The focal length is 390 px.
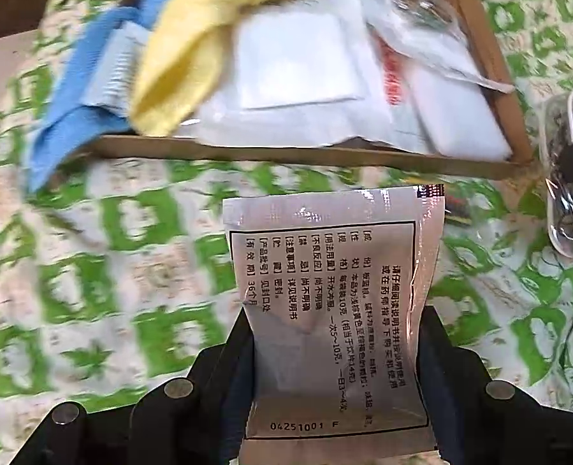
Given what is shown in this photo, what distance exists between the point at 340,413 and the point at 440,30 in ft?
0.931

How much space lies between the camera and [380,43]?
259 millimetres

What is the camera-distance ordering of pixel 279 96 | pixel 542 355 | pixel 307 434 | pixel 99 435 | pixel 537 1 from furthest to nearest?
1. pixel 537 1
2. pixel 279 96
3. pixel 542 355
4. pixel 307 434
5. pixel 99 435

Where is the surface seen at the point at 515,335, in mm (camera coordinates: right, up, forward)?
(119, -56, 178)

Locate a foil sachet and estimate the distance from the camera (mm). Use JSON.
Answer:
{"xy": [333, 310], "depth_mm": 105}

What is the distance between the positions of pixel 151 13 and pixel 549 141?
0.820ft

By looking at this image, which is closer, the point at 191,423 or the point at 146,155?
the point at 191,423

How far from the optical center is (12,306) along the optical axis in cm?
16.5

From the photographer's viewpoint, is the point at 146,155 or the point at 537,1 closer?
the point at 146,155

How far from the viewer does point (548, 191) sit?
0.165 meters

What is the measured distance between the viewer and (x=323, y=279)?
0.349 ft

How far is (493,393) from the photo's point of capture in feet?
0.232

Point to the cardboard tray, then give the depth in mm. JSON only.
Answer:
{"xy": [495, 62], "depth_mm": 269}

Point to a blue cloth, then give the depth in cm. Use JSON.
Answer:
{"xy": [87, 87], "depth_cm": 19.8}

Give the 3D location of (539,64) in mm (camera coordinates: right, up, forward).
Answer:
(241, 165, 299)

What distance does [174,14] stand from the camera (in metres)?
0.194

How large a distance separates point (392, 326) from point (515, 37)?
36.8cm

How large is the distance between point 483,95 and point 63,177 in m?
0.298

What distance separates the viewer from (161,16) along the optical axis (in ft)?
0.653

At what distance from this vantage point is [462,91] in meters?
0.243
